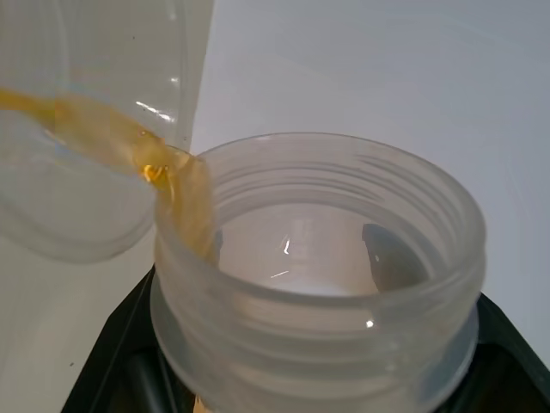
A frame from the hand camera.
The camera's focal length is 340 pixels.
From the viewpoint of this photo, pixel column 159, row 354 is 6.5 cm away.
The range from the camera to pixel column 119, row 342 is 6.4 cm.
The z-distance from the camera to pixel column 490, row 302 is 7.0 cm.
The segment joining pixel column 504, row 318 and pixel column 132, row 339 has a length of 7.7 cm.
